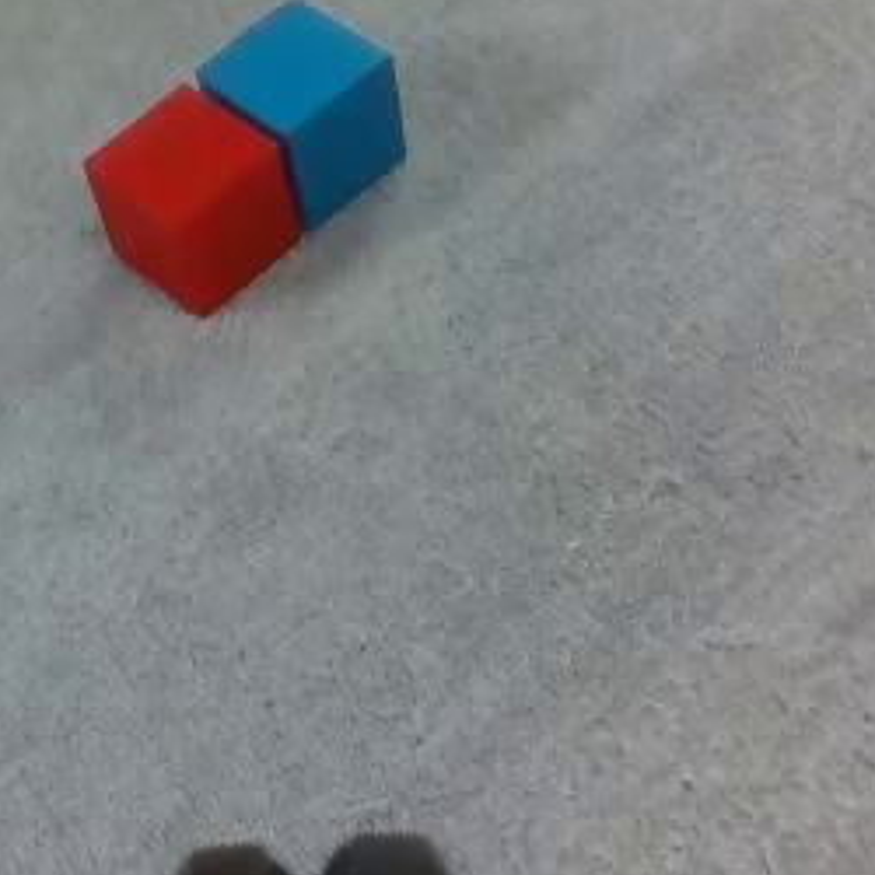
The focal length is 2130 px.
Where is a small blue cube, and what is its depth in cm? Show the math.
Location: (309, 78)
Edges: (258, 21), (377, 181)
Size in the image = sqrt((377 - 258)^2 + (181 - 21)^2) = 199 px
Real size: about 5.4 cm
Depth = focal length * real size / size in the image = 2130 * 5.4 / 199 = 57.8 cm
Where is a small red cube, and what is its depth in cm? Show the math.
Location: (190, 183)
Edges: (133, 124), (258, 270)
Size in the image = sqrt((258 - 133)^2 + (270 - 124)^2) = 192 px
Real size: about 5.1 cm
Depth = focal length * real size / size in the image = 2130 * 5.1 / 192 = 56.6 cm
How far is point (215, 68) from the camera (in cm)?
57.4
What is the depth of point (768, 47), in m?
0.60
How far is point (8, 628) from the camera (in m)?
0.52
